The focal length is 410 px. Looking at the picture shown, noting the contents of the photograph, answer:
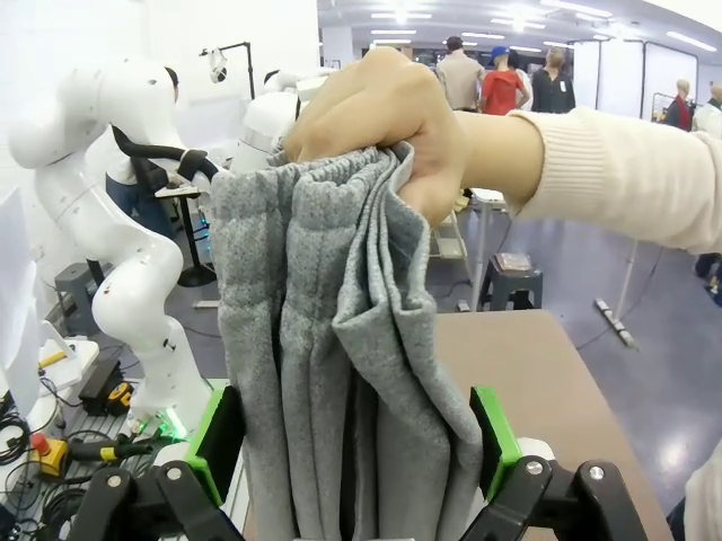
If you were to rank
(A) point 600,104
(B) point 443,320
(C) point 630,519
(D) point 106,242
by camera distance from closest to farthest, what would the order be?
1. (C) point 630,519
2. (D) point 106,242
3. (B) point 443,320
4. (A) point 600,104

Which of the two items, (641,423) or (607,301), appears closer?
(641,423)

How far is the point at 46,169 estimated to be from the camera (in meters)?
0.524

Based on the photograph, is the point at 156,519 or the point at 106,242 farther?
the point at 106,242

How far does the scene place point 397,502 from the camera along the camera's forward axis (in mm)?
128

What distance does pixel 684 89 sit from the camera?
2.668 m

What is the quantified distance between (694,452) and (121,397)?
2.176 metres

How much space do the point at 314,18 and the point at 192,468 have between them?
13.649 feet

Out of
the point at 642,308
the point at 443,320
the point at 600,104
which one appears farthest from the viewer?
the point at 600,104

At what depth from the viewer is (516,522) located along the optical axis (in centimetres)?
7.8

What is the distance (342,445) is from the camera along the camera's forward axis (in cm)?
13.0

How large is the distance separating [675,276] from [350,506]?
3.566 m

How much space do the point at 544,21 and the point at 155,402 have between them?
673.9 centimetres

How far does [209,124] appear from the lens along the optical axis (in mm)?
2346

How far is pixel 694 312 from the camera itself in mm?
2185

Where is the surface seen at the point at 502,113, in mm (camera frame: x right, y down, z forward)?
(1326, -1588, 3469)

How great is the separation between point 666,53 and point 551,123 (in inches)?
211.97

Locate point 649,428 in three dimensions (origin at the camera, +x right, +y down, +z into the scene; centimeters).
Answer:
(132.8, 67.6, 147.4)

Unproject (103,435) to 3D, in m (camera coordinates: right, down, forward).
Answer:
(-0.577, 0.343, 0.745)

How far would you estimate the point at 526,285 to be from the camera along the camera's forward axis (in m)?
1.997

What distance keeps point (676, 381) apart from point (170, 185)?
3139mm

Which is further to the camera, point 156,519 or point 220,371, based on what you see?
point 220,371

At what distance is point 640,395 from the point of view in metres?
1.663
